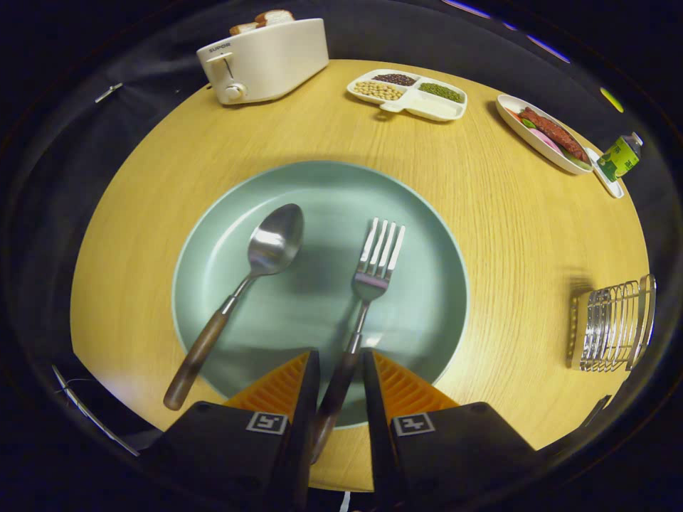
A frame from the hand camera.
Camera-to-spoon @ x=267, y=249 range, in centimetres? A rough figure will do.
16

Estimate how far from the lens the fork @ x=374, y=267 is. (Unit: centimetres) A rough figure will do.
16

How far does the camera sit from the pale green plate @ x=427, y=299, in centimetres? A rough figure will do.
15

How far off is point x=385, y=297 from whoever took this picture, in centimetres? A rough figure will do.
16

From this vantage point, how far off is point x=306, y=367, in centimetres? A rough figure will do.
12

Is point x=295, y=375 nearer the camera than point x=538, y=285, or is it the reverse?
point x=295, y=375

